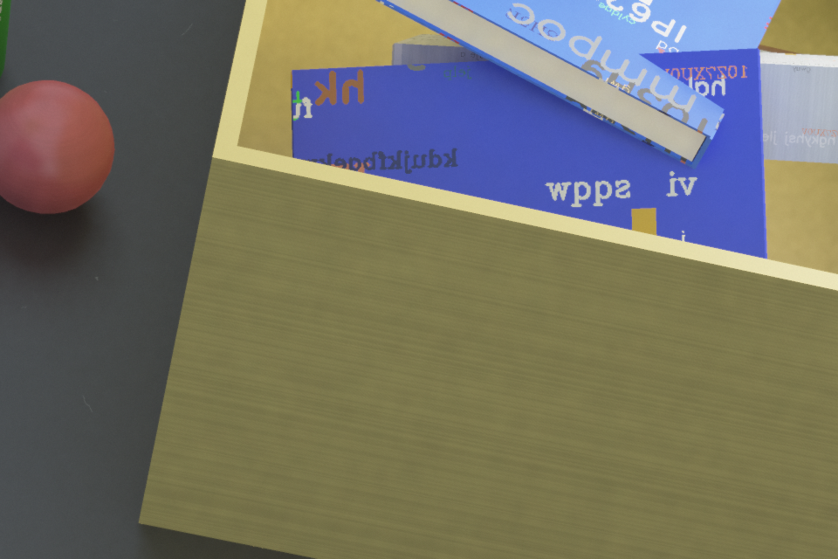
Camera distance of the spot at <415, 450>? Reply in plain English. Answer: Somewhere near 0.905 m.
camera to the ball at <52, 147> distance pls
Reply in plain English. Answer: 1.008 m, roughly.
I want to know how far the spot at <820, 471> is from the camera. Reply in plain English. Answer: 0.889 m.
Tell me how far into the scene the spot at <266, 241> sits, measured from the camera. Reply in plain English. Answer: Maybe 0.823 m.
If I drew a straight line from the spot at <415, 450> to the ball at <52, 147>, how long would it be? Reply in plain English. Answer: Best guess: 0.217 m.
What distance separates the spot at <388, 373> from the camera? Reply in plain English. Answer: It's roughly 0.871 m from the lens.
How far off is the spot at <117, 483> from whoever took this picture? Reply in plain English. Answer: 0.971 m, roughly.
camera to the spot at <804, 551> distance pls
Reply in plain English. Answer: 0.929 m.
